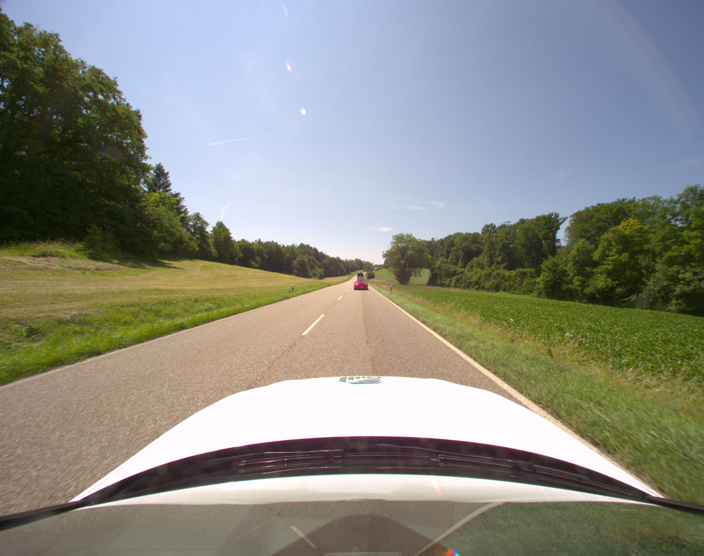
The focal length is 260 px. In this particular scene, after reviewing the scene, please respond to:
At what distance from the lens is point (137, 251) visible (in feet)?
108

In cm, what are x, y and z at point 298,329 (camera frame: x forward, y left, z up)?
(801, 179, -159)

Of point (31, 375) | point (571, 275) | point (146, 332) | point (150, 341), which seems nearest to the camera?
point (31, 375)

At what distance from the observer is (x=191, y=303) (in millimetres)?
12075

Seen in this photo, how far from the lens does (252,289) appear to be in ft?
74.9

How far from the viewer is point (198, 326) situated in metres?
8.50

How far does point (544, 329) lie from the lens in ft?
49.2

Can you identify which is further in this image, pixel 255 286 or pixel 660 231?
pixel 660 231

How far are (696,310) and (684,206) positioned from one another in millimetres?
14789

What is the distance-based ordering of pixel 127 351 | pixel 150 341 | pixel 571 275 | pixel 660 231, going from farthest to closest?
pixel 571 275 → pixel 660 231 → pixel 150 341 → pixel 127 351

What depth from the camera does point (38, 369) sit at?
437 centimetres

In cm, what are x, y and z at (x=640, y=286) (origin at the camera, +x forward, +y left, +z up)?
(4330, -4654, -167)

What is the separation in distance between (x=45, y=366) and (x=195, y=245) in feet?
283

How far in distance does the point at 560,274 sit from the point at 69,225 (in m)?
78.3

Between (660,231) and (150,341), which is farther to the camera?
(660,231)

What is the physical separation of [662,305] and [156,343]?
63116 mm

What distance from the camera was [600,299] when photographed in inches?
1941

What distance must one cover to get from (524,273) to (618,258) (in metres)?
23.9

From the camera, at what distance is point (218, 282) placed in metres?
26.1

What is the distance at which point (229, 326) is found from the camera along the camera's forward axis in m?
8.49

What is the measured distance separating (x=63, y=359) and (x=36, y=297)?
521cm

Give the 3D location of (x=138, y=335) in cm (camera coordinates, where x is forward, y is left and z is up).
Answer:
(649, 538, -145)

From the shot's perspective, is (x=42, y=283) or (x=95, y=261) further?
(x=95, y=261)
